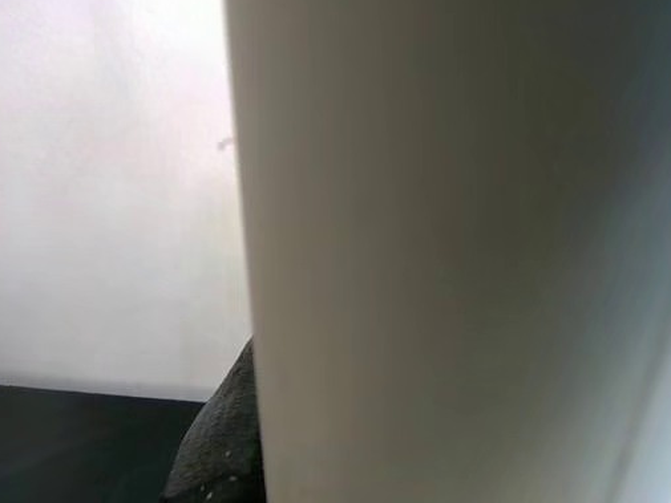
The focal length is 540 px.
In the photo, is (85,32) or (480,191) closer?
(480,191)

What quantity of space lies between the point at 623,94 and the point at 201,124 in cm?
41.9

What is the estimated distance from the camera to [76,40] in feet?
1.327

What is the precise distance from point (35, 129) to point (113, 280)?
139mm

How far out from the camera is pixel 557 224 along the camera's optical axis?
48 mm

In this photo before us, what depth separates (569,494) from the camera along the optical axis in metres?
0.061

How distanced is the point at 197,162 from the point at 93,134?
0.270ft

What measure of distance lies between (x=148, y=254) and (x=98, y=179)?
0.073m

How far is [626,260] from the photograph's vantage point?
0.162 ft

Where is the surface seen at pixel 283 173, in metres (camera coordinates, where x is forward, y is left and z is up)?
(0.053, 0.005, 0.008)

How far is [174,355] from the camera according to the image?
51.2cm

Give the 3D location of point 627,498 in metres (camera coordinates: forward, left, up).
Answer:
(0.061, -0.033, -0.028)

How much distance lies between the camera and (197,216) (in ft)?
1.516

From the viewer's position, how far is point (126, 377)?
0.520 metres

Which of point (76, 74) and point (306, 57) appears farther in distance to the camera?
point (76, 74)

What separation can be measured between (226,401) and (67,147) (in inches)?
16.83

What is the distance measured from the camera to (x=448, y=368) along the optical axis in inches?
2.01

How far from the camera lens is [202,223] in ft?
1.525

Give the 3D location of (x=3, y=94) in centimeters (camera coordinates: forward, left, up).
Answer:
(41.9, 25.3, 12.0)

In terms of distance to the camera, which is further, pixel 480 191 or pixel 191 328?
pixel 191 328

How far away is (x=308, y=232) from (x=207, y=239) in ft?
1.421
